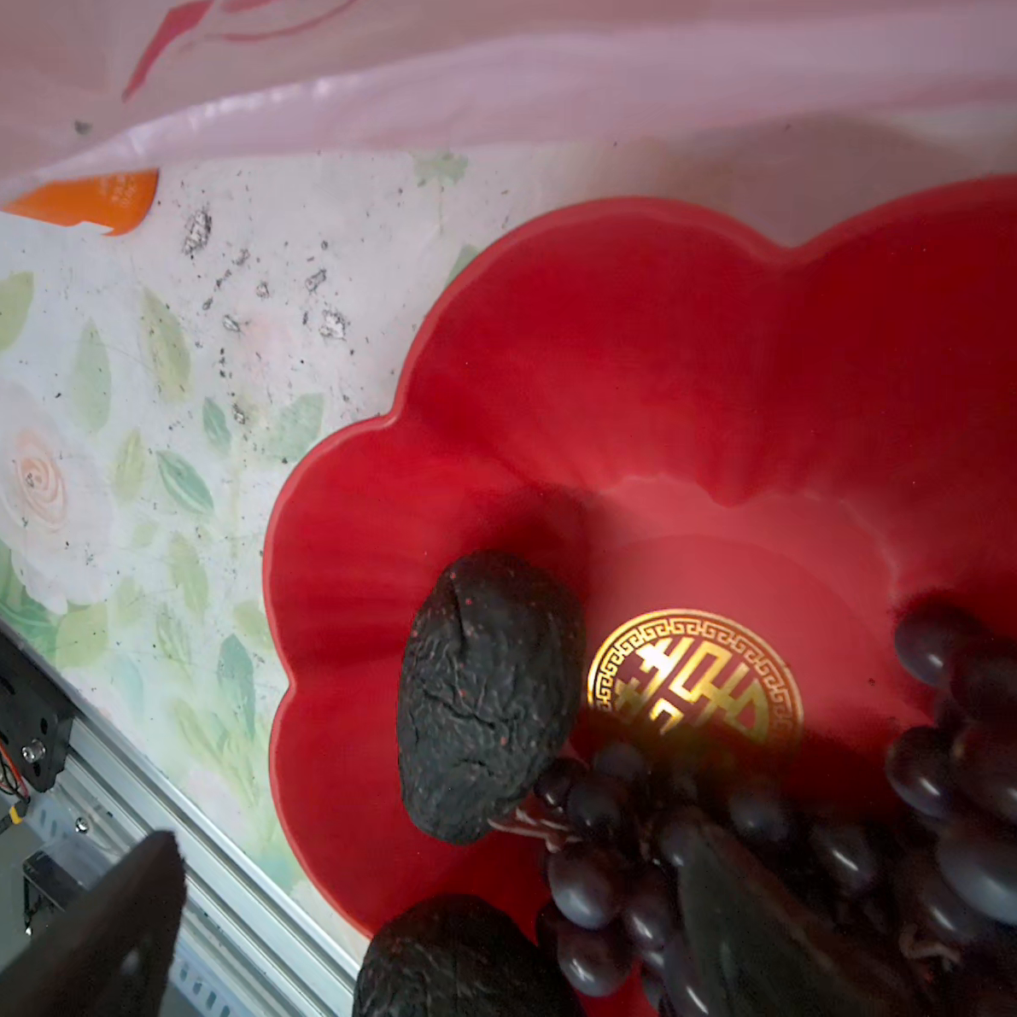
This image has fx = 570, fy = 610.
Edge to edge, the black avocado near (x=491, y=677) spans 47 millimeters.
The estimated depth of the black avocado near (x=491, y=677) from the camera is 147 millimeters.
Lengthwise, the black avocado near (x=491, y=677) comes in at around 83 millimeters.
